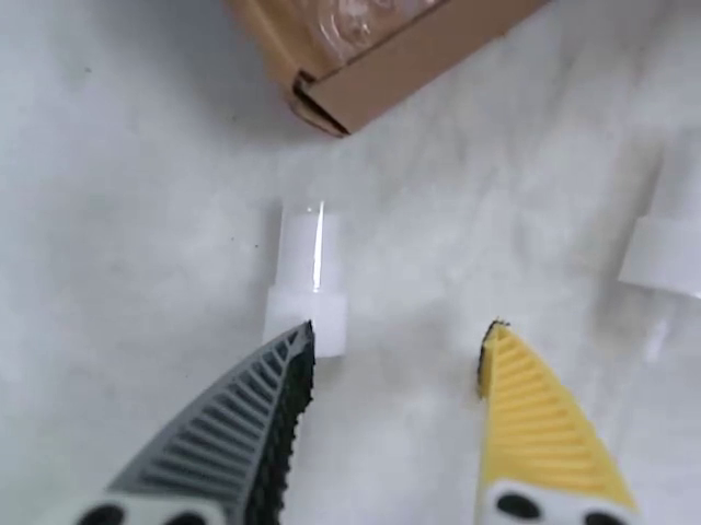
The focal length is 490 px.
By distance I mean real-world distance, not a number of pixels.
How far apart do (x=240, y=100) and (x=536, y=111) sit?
9.2cm

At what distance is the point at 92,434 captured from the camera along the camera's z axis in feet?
0.597

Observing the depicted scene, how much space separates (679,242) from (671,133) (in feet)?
0.096

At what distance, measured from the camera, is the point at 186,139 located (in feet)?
0.545

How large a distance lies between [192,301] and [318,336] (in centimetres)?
4.9

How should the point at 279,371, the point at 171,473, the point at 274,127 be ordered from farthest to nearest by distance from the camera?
1. the point at 274,127
2. the point at 279,371
3. the point at 171,473

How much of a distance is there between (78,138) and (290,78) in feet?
0.359

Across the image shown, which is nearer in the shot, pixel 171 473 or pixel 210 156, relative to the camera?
pixel 171 473

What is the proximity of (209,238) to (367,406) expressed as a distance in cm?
7.6

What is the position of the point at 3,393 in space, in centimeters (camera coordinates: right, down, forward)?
(-13.4, 5.0, 19.0)

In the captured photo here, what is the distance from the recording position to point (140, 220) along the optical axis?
171mm

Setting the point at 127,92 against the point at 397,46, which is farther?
the point at 127,92

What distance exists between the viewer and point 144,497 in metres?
0.074

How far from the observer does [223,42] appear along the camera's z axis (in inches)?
6.58

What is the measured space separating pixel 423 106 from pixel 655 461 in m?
0.121

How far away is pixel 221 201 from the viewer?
6.48 inches

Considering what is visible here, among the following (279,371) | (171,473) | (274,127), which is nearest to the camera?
(171,473)

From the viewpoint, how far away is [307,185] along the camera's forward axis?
0.158 metres

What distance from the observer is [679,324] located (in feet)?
0.450

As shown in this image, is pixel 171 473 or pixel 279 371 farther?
pixel 279 371

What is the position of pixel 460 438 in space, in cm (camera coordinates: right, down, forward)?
(3.3, 5.3, 15.0)

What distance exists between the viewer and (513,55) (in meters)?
0.141

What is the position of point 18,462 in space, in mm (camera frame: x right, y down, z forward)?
(-129, 77, 190)
